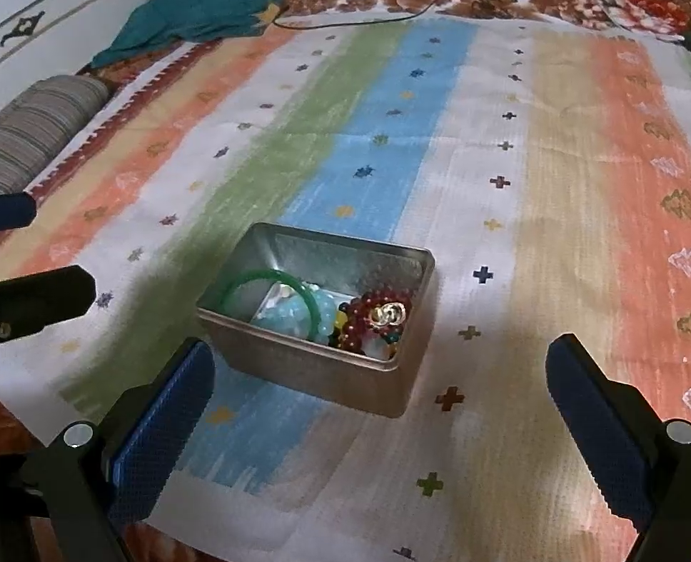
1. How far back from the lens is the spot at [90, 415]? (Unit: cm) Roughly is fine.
28 centimeters.
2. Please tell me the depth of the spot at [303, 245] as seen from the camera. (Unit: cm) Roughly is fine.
33 centimeters.
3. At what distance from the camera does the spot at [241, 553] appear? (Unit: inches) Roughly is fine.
7 inches.
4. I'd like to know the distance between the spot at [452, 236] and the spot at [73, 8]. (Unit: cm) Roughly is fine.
117 centimeters.
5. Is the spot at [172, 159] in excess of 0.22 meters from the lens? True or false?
True.
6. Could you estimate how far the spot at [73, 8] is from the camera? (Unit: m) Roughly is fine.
0.84 meters.
